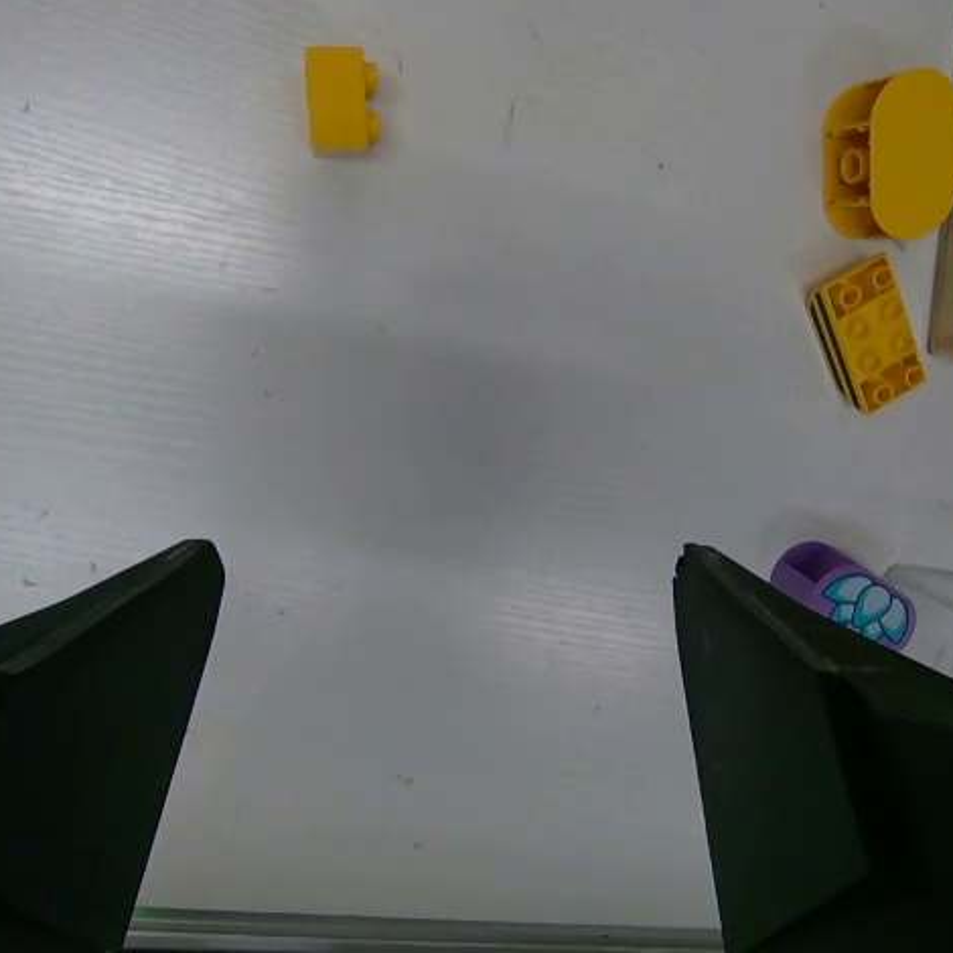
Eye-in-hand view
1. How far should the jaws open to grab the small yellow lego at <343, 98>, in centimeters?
2.2cm
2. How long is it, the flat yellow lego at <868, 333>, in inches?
2.5in
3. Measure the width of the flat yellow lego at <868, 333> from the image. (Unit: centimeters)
3.6cm
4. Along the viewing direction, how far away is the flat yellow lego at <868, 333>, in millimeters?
337mm
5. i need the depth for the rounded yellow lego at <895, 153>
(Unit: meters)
0.305m
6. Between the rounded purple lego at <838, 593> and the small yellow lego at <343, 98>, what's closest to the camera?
the small yellow lego
